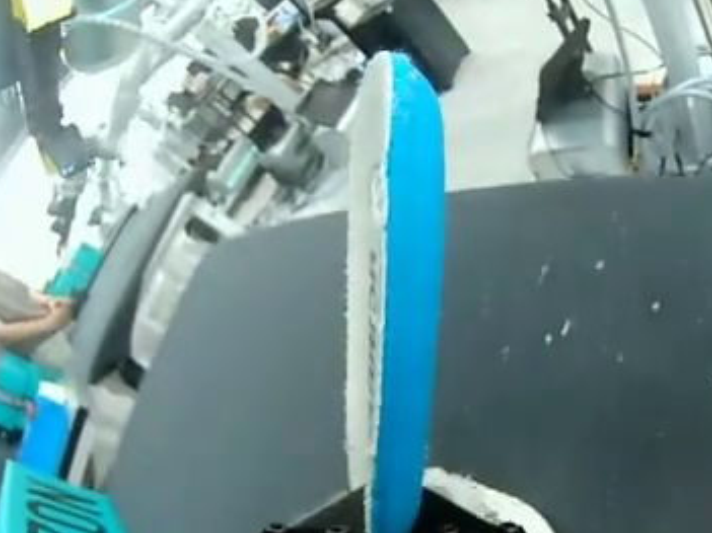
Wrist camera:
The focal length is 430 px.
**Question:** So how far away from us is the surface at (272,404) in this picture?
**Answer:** 30.2 cm, roughly.

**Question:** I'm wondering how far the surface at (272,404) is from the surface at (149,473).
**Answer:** Looks like 22.8 cm.

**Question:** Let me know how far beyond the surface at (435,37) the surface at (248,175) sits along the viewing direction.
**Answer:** by 118.5 cm

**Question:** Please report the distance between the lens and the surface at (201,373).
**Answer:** Around 41.6 cm.

